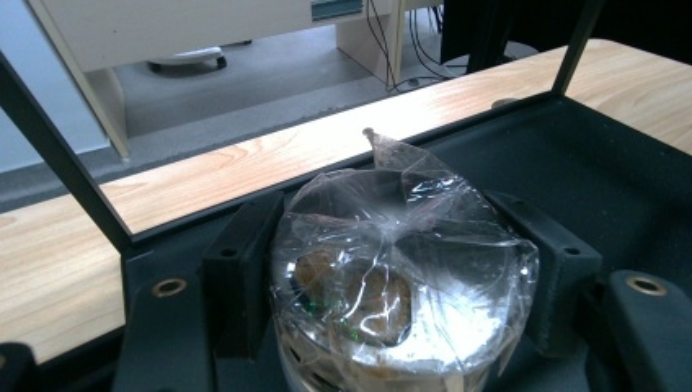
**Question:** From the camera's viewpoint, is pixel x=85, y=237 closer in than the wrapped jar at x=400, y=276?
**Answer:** no

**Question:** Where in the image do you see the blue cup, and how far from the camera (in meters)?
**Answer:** I can't answer that: there isn't a blue cup in the photo.

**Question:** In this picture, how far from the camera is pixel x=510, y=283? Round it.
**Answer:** 0.08 meters

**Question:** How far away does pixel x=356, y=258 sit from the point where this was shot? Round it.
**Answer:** 0.08 meters

